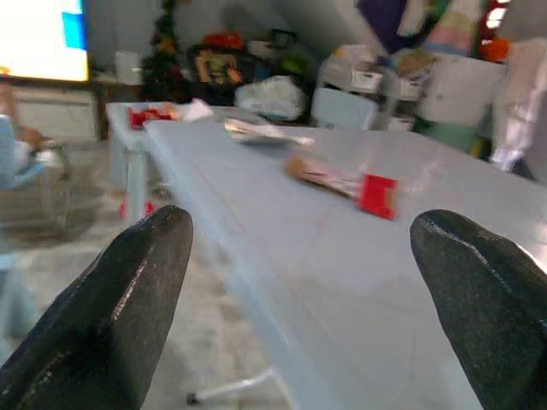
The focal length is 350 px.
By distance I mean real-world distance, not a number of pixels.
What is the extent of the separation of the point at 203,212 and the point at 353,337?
7.94 inches

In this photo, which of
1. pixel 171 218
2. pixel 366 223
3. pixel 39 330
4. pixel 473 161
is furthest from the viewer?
pixel 473 161

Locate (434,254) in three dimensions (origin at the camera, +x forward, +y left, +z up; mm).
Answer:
(89, -42, -14)

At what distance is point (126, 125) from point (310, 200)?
3.694ft

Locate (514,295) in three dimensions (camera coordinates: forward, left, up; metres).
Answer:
(0.063, -0.044, -0.018)

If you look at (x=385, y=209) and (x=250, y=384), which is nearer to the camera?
(x=385, y=209)

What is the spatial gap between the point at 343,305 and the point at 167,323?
0.720ft

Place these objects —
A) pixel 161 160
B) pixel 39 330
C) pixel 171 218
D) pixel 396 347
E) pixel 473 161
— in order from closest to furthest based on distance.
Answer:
pixel 39 330
pixel 171 218
pixel 396 347
pixel 161 160
pixel 473 161

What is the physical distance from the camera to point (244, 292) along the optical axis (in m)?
0.286

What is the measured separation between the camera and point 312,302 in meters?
0.278

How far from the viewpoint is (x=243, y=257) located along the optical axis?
0.315 m

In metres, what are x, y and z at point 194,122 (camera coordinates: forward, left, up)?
(0.641, 0.144, 0.141)

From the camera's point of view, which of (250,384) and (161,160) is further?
(250,384)

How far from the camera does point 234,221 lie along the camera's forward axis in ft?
1.209

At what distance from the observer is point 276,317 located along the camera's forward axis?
0.258 m

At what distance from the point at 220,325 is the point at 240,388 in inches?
10.94

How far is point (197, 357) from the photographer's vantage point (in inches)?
39.93

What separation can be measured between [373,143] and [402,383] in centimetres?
62.4

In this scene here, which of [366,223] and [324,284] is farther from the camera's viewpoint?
[366,223]

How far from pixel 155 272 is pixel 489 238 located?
0.239 feet

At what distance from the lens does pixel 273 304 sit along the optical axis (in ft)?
0.884

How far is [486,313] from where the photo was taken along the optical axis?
70mm

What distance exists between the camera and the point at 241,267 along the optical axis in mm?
303
